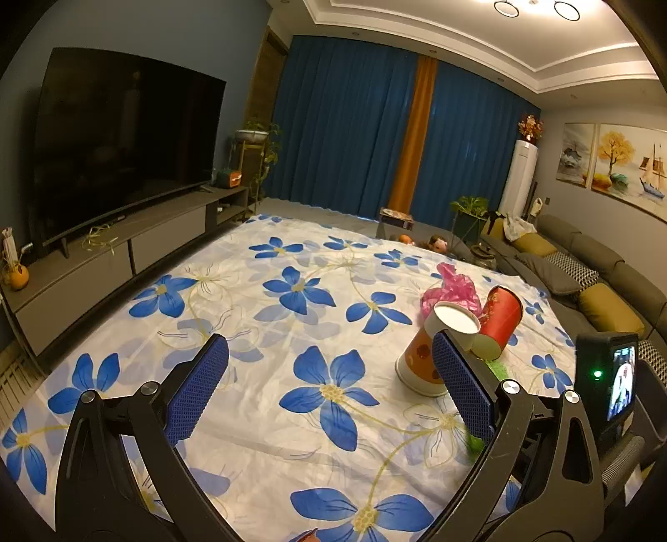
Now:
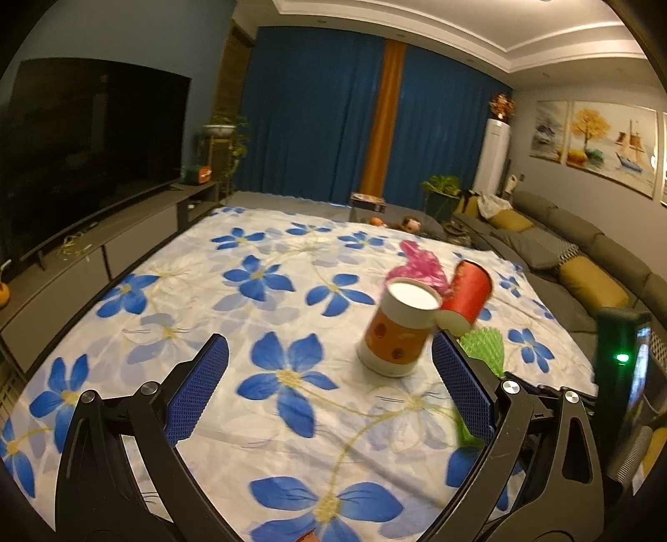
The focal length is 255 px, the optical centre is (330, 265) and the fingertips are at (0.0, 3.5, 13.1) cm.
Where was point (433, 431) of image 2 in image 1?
[463, 448]
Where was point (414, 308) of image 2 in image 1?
[458, 331]
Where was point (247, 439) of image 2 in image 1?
[290, 451]
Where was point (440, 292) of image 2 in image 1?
[477, 316]
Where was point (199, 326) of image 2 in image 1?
[239, 335]
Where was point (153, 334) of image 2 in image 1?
[191, 340]
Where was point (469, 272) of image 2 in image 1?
[503, 298]
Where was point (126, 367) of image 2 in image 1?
[161, 371]
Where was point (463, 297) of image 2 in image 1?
[496, 322]
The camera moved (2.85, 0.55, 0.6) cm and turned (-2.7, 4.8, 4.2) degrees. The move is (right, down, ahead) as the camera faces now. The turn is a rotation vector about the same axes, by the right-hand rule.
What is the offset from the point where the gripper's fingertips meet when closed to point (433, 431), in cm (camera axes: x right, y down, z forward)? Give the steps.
In image 1: (463, 448)
Lens distortion: too large to triangulate
Estimated depth ≈ 17.1 cm
Right of the camera ≈ 8.8 cm
Down from the camera ≈ 14.2 cm
Offset = (right, down, depth) - fingertips = (8.8, 14.2, 17.1) - (0.0, 3.5, 13.1) = (8.8, 10.7, 4.0) cm
Between the fingers? no
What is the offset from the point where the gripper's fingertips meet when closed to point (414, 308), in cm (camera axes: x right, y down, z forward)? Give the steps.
In image 1: (458, 331)
Lens distortion: too large to triangulate
Estimated depth ≈ 20.0 cm
Right of the camera ≈ 6.9 cm
Down from the camera ≈ 3.5 cm
Offset = (right, down, depth) - fingertips = (6.9, 3.5, 20.0) - (0.0, 3.5, 13.1) = (6.9, 0.0, 6.9) cm
Between the fingers? no
